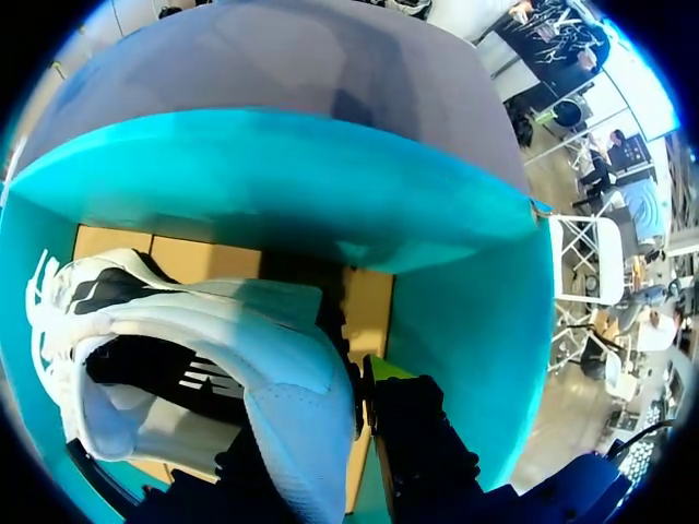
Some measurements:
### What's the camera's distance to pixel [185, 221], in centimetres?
I'd estimate 11 centimeters.

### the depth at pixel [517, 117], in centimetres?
125 centimeters, roughly.

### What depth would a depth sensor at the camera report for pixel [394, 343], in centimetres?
16 centimeters, roughly.

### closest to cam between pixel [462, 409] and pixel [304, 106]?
It's pixel [462, 409].

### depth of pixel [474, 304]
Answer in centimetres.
I'd say 9 centimeters.

